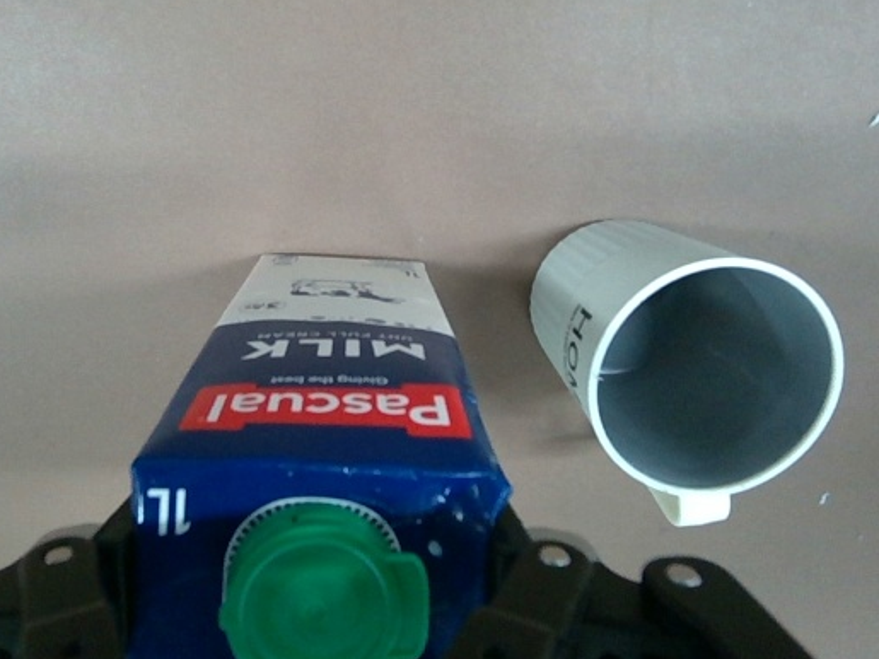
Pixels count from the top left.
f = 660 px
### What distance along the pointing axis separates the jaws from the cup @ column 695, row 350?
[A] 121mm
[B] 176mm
[A] 121mm

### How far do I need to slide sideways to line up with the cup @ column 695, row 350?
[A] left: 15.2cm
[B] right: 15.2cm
[B] right: 15.2cm

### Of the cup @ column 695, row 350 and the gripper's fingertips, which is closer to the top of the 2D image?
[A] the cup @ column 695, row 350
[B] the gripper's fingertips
[A] the cup @ column 695, row 350

